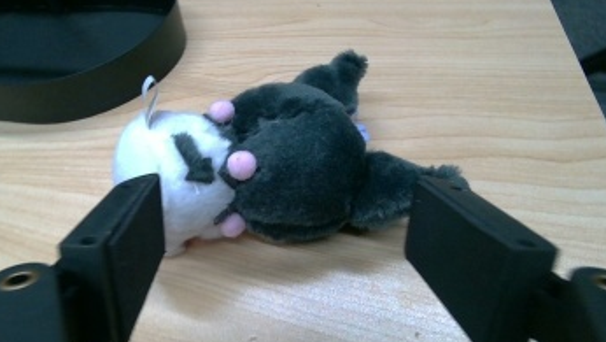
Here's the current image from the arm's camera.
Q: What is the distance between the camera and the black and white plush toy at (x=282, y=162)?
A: 0.135 meters
